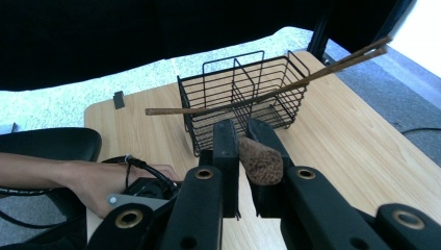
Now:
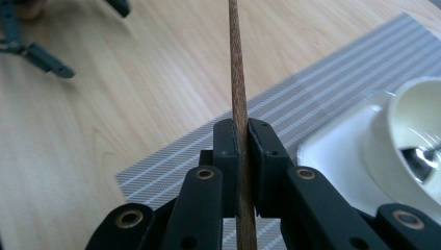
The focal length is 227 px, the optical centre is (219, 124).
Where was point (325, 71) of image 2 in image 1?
out of view
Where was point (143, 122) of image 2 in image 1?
out of view
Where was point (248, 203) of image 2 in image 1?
on the gripper
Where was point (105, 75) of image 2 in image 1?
out of view
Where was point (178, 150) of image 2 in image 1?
out of view
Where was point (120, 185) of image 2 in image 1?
out of view
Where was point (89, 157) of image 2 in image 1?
out of view
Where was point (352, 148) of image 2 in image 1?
out of view
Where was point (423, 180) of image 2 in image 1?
out of view
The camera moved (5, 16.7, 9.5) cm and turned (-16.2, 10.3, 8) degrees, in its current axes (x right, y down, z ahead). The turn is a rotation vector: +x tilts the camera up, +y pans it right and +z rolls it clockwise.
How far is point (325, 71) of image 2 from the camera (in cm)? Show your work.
In image 1: out of view, so can't triangulate
Depth by eye ~ 27.5 cm
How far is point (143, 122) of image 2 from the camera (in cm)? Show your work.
In image 1: out of view, so can't triangulate
Depth by eye ~ 23.3 cm
